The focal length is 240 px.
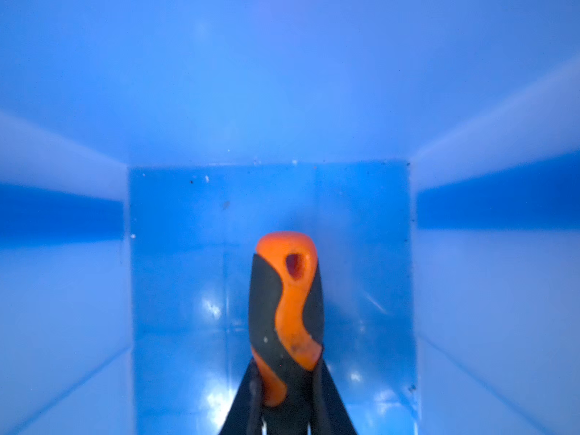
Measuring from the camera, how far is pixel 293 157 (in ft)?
0.33

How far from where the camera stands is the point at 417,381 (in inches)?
4.19

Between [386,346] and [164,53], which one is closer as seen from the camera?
[164,53]

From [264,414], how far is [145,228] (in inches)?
3.29

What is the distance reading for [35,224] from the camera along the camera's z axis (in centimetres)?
6.6

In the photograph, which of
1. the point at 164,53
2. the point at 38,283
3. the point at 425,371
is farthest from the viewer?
the point at 425,371

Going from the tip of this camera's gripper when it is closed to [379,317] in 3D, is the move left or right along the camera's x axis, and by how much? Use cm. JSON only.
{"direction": "right", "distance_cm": 4.2}

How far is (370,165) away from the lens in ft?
0.36

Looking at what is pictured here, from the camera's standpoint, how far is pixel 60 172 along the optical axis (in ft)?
0.24

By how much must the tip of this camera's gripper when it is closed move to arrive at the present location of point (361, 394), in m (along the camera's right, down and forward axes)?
(0.034, 0.020, 0.015)

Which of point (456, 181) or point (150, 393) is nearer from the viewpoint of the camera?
point (456, 181)

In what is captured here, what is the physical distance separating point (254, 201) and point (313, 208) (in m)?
0.03

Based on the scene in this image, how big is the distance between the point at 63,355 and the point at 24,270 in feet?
0.10

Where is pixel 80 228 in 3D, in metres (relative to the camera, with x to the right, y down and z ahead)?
(-0.071, 0.004, 0.081)

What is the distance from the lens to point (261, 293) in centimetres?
7.4

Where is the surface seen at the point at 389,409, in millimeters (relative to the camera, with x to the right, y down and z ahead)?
(45, 81, 107)

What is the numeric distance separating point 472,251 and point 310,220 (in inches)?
2.29

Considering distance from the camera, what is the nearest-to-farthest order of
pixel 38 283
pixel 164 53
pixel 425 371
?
pixel 164 53 → pixel 38 283 → pixel 425 371

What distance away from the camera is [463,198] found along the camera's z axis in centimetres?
7.7

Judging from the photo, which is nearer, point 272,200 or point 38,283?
point 38,283

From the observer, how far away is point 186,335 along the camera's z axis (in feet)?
0.35

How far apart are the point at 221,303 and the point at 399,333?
0.08 meters

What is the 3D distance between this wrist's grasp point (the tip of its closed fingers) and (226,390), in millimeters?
35

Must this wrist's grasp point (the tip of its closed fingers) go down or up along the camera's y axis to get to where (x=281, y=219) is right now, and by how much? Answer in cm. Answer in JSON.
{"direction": "up", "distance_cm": 5.3}

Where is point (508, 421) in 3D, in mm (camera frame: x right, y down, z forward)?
(58, 51, 63)

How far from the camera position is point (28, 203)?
64 mm
